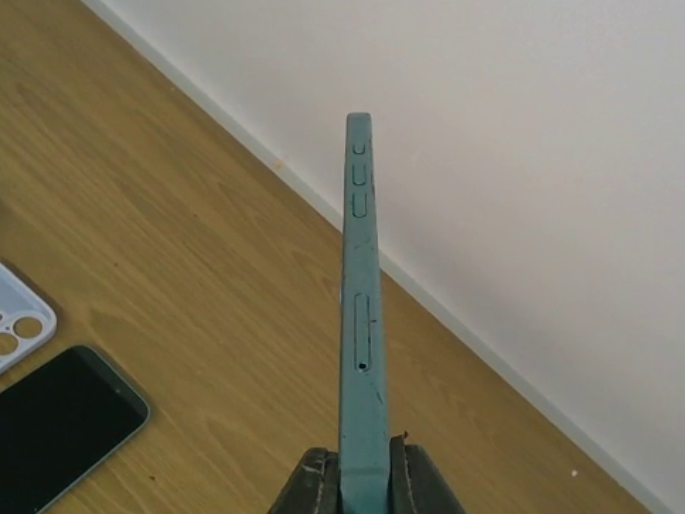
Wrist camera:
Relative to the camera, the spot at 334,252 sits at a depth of 520 millimeters.
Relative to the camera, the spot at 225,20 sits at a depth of 520 millimeters.
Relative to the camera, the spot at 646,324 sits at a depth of 453 millimeters.
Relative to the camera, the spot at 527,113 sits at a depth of 417 millimeters.
